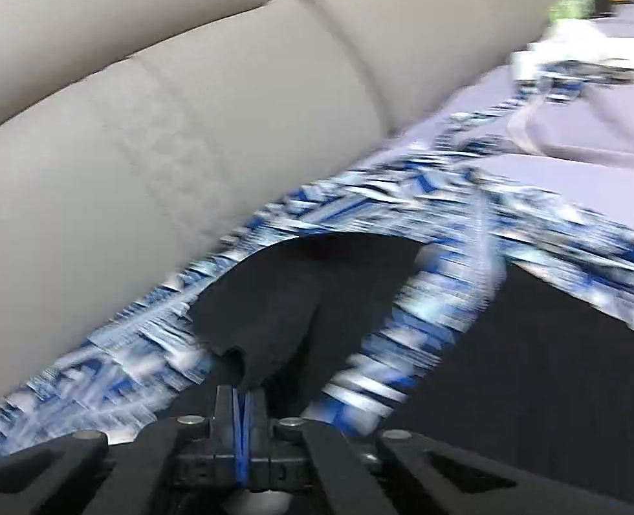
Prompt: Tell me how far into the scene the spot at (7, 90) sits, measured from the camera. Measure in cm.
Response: 39.5 cm, roughly.

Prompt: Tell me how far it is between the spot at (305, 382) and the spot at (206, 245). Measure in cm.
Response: About 24.2 cm.

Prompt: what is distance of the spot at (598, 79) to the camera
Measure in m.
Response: It's roughly 0.562 m from the lens.

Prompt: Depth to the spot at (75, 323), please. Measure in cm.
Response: Roughly 41.7 cm from the viewpoint.

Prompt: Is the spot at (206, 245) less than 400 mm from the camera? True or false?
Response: false

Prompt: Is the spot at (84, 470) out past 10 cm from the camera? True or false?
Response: false

